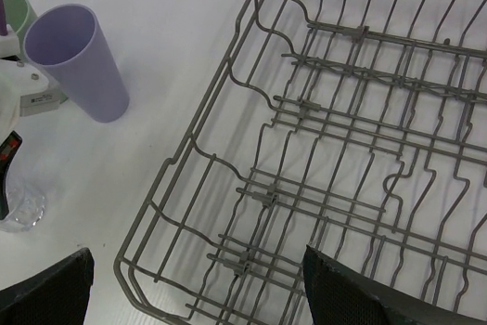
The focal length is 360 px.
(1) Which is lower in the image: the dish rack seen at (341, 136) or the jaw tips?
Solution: the jaw tips
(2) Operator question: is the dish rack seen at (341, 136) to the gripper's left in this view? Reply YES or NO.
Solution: NO
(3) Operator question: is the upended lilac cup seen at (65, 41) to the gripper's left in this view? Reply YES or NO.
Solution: YES
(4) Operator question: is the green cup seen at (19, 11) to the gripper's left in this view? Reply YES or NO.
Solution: YES
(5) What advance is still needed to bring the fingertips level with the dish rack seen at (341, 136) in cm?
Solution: 24.9 centimeters
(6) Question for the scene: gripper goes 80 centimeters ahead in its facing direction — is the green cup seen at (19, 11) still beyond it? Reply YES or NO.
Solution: NO
